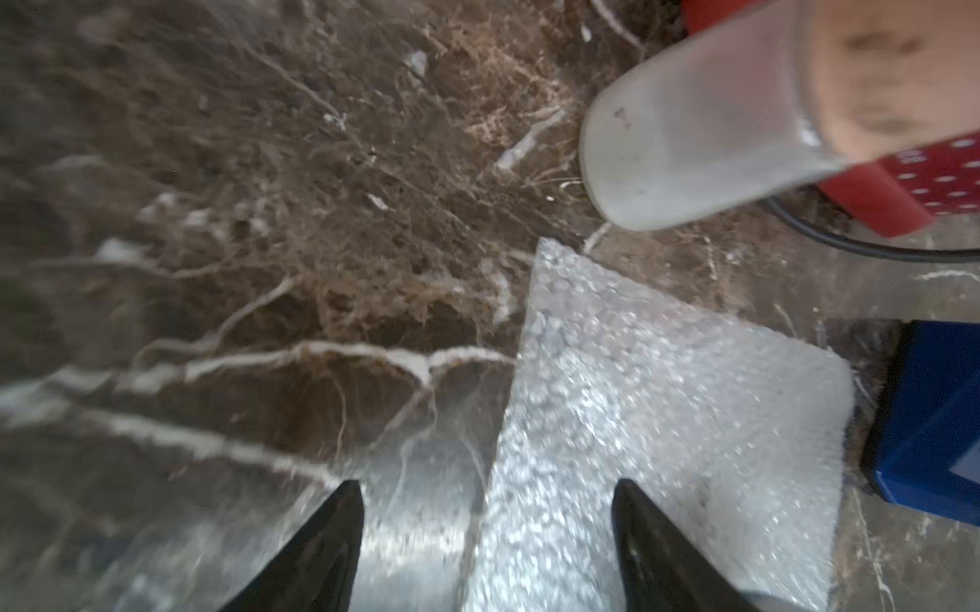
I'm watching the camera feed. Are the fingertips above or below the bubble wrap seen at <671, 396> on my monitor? Below.
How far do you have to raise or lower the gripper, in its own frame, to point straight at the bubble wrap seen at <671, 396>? 3.7 cm down.
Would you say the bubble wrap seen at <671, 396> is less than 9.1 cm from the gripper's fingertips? No.
